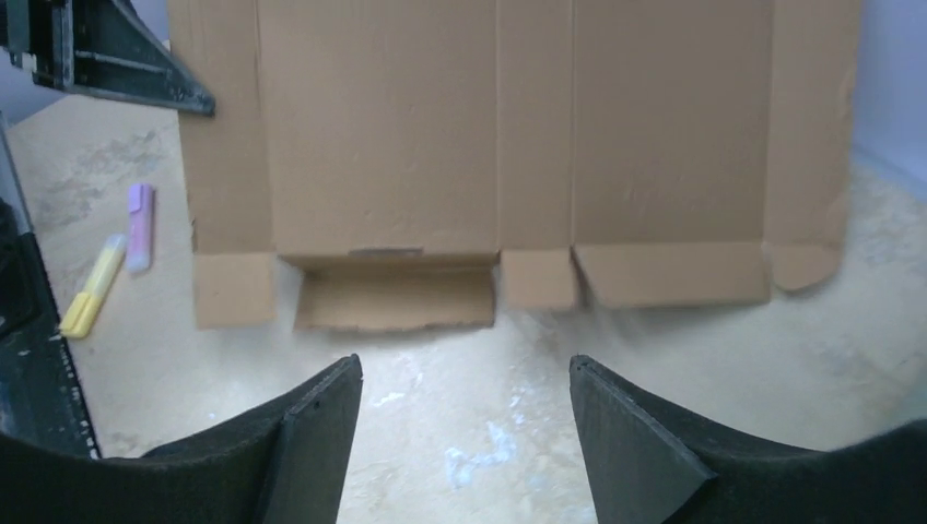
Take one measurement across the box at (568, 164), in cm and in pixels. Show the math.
Real size ≈ 52.0 cm
Edge pixels: (185, 164), (846, 164)
Size in pixels = 846 - 185 = 661 px
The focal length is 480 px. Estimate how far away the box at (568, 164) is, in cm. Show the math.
Depth = focal length * real size / size in pixels = 480 * 52.0 / 661 = 37.8 cm
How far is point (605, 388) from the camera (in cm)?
11.2
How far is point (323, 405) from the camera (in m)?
0.108
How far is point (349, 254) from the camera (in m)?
0.373
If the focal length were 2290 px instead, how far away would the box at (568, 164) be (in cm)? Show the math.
Depth = focal length * real size / size in pixels = 2290 * 52.0 / 661 = 180.2 cm
